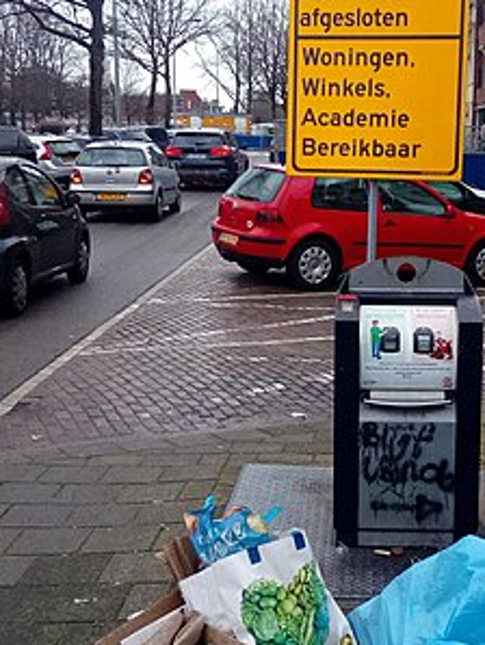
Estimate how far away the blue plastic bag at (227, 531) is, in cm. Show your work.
Opposite edges: (185, 517), (278, 517)
Physical size ≈ 31.4 cm
Size in pixels = 278 − 185 = 93 px
Focal length ≈ 1030 px
Depth = focal length × physical size ÷ size in pixels = 1030 × 31.4 ÷ 93 = 347.8 cm
